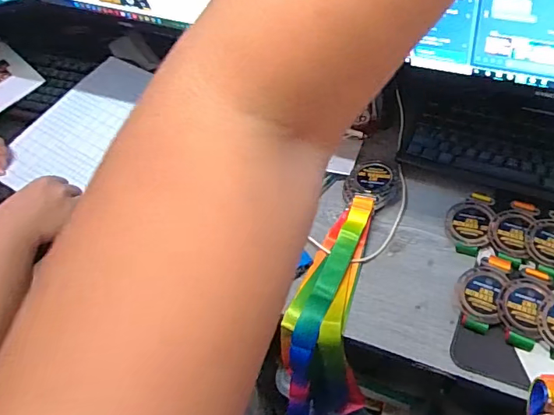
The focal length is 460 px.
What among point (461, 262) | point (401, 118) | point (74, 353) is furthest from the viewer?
point (401, 118)

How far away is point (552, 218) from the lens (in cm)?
51.4

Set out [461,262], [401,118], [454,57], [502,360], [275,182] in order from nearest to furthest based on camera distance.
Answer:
[275,182] → [502,360] → [461,262] → [454,57] → [401,118]

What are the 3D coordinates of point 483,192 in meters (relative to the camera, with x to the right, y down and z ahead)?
(0.275, -0.020, 0.580)

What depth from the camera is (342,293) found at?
53.4cm

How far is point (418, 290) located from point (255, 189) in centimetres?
40.8

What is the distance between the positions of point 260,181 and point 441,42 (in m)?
0.524

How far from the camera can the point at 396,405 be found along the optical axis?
0.792m

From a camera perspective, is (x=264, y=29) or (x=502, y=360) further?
(x=502, y=360)

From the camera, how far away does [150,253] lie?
0.162 m

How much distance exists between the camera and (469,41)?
57.3cm

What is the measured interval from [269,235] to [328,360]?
0.414m

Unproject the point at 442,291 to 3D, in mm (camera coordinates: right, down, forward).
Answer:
(194, 99, 517)

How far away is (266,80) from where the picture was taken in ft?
0.521

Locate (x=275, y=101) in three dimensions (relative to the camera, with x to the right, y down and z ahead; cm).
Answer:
(0.1, -3.6, 16.3)

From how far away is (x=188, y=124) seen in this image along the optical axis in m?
0.166

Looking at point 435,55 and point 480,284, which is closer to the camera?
point 480,284

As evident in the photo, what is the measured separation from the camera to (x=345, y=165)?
66.0cm

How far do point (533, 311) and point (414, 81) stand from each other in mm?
362

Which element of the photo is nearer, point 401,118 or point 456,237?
point 456,237

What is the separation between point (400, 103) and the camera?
26.27 inches

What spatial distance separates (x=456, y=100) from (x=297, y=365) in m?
0.433

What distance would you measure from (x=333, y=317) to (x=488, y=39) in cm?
40.1
